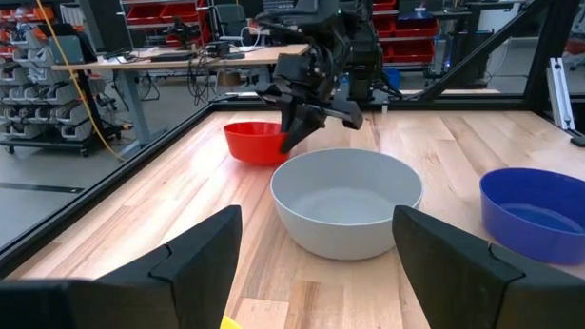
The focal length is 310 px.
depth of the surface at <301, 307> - 0.25 m
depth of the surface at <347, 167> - 0.39 m
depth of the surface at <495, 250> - 0.07 m
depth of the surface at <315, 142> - 0.57 m
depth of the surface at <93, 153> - 2.55 m
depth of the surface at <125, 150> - 2.61 m
